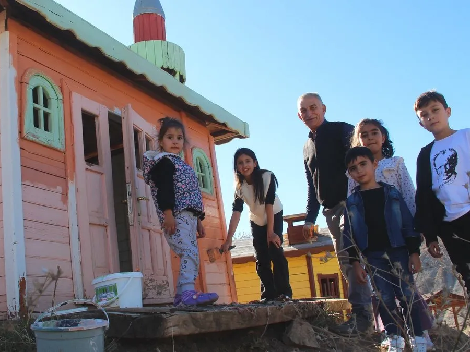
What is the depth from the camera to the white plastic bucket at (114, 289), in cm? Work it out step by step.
Edges: (92, 285), (142, 285)
Actual span across the line of sight ≈ 39.2 cm
Span in the image = 142 - 92 = 50 px
Focal length ≈ 520 px
Depth = focal length * actual span / span in the image = 520 * 39.2 / 50 = 407.7 cm
